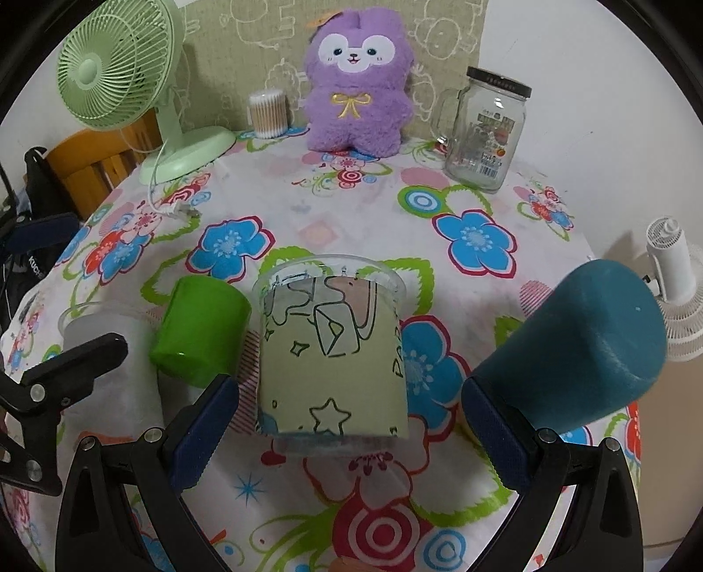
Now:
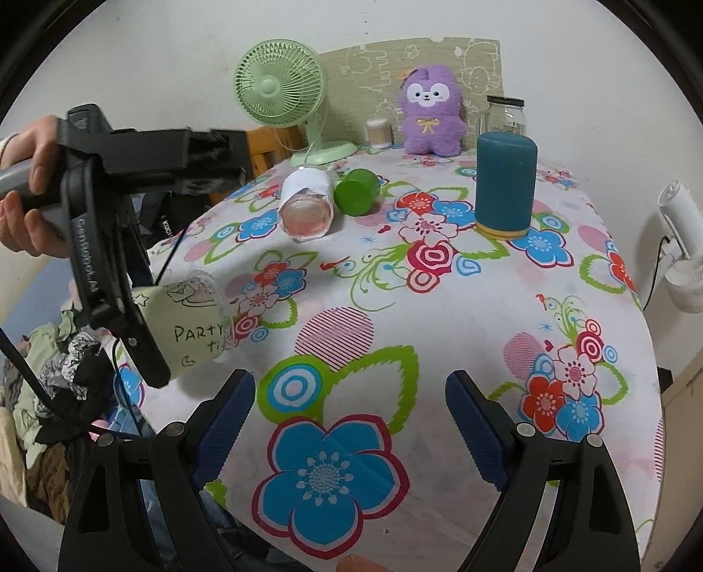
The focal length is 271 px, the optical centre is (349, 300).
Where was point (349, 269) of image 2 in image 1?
[235, 562]
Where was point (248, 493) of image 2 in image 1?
out of view
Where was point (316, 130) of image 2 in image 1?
[171, 121]
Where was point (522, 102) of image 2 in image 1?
[528, 91]
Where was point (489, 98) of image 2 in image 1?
[474, 72]
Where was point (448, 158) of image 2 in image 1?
[380, 161]
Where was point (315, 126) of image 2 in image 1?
[171, 114]
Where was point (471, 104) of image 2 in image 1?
[422, 72]
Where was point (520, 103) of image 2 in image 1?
[524, 91]
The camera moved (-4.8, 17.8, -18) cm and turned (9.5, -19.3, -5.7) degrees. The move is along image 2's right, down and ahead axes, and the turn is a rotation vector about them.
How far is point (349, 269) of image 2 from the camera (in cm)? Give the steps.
Match in image 1: (235, 562)
Lens distortion: too large to triangulate
Depth by eye ≈ 25.6 cm
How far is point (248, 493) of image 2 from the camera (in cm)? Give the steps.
Match in image 1: out of view, so can't triangulate
Depth by eye ≈ 12.4 cm
